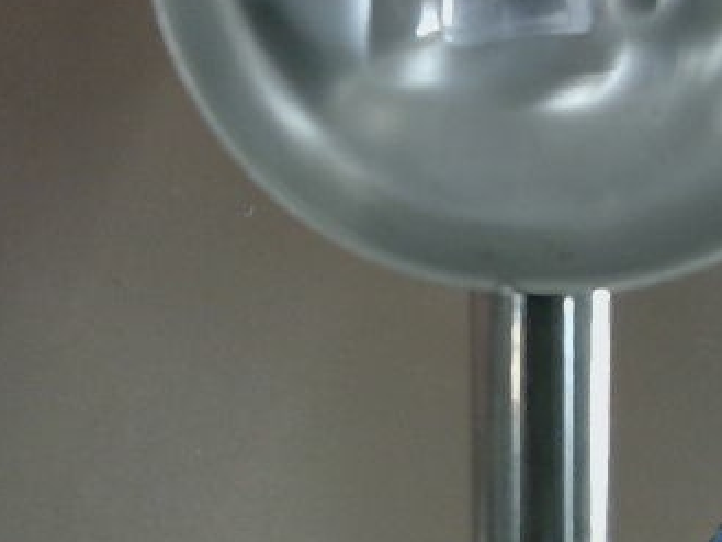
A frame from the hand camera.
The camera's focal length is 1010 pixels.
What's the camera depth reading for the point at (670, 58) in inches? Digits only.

5.4

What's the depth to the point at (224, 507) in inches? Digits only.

15.9

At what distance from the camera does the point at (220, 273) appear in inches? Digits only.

13.8

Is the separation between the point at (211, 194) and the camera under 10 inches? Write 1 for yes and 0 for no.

0

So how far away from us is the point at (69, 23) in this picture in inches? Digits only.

11.9

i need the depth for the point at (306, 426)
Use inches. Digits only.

15.3

